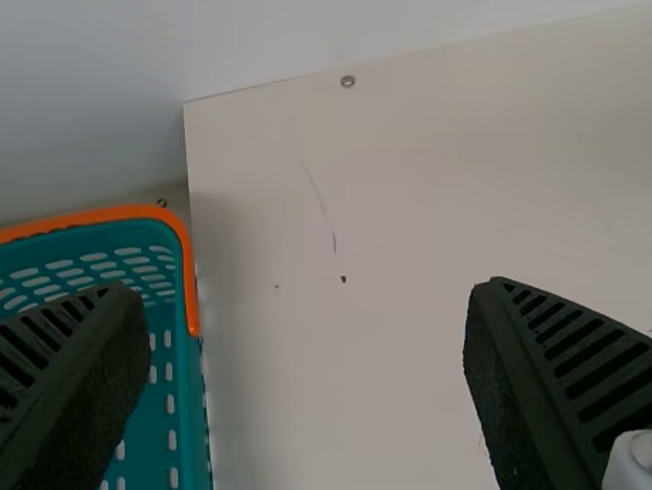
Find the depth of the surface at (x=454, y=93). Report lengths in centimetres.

53.9cm

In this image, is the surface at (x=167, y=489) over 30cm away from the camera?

Yes

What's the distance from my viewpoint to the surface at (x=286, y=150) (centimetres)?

54.4cm

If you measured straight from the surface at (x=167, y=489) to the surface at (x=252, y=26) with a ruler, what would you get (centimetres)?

45.7cm

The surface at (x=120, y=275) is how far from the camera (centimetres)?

55.7cm

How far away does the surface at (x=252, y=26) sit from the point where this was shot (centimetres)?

50.7cm

